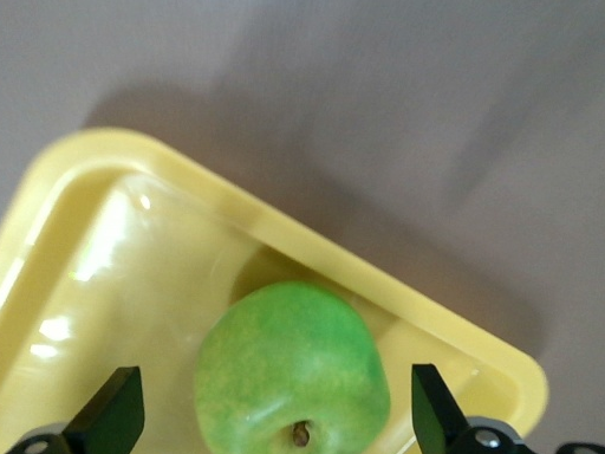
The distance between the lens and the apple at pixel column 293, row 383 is 6.6 inches.
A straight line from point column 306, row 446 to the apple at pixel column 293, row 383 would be 1.2 inches long.
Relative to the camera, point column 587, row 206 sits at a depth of 8.8 inches.
